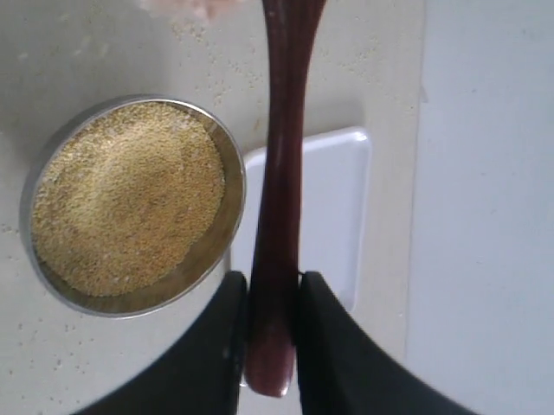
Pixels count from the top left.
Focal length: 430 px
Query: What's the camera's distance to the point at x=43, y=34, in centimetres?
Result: approximately 25.2 centimeters
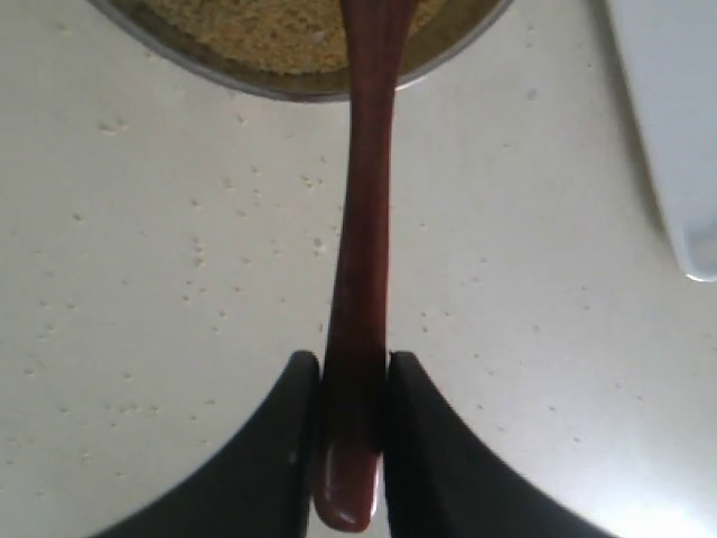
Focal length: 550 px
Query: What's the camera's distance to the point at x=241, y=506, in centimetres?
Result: approximately 6.5 centimeters
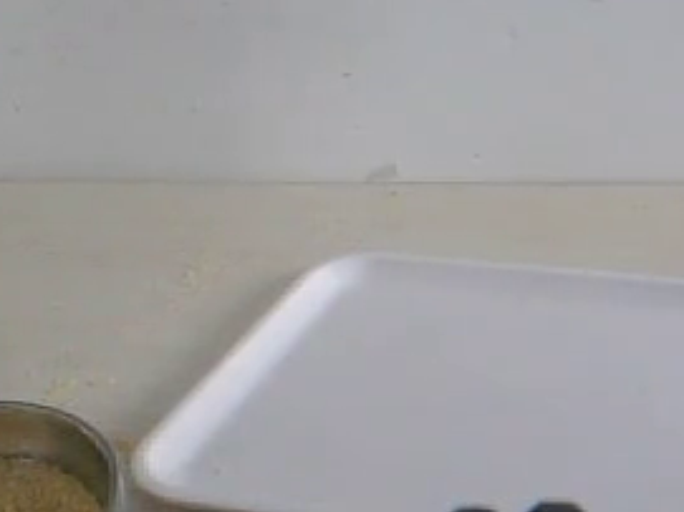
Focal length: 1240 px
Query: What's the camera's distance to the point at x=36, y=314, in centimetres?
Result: approximately 64.2 centimeters
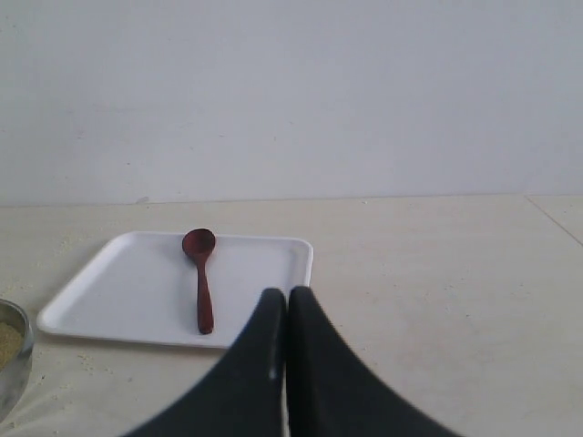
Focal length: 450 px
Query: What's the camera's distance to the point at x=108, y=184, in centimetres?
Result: approximately 69.4 centimeters
